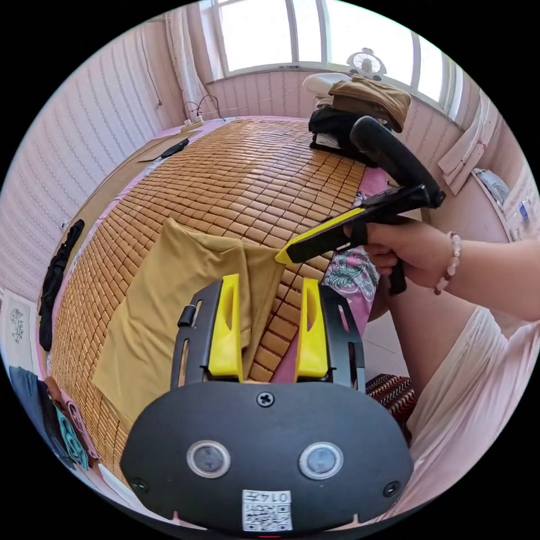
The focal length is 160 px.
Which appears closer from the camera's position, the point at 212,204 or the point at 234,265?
the point at 234,265

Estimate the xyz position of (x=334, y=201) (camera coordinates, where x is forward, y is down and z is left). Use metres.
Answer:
(0.337, -0.177, -0.148)

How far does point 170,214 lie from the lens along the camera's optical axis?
0.37 metres

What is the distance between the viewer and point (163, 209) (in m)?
0.39

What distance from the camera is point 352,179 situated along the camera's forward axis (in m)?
0.37

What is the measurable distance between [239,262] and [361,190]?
375mm

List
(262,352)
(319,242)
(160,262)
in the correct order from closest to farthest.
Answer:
(319,242) → (262,352) → (160,262)

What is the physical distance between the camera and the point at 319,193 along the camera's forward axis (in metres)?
0.35

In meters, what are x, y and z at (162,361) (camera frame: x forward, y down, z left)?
(0.213, 0.152, 0.194)

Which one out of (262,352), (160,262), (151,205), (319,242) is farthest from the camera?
(151,205)

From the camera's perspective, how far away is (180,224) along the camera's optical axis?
0.35 metres

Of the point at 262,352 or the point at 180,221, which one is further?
the point at 180,221

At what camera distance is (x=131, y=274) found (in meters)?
0.31

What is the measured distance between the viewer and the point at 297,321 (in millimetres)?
237

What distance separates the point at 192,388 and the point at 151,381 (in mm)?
290

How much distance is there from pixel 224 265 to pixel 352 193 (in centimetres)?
36.0

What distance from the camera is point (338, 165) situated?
406mm

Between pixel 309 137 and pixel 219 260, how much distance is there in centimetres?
67.0

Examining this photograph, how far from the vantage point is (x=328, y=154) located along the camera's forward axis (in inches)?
17.12

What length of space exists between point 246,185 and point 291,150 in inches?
10.22

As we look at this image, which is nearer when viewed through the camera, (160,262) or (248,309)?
(248,309)

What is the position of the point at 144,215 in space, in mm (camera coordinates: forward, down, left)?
(394, -194, 417)

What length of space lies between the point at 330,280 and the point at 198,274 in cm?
23.8
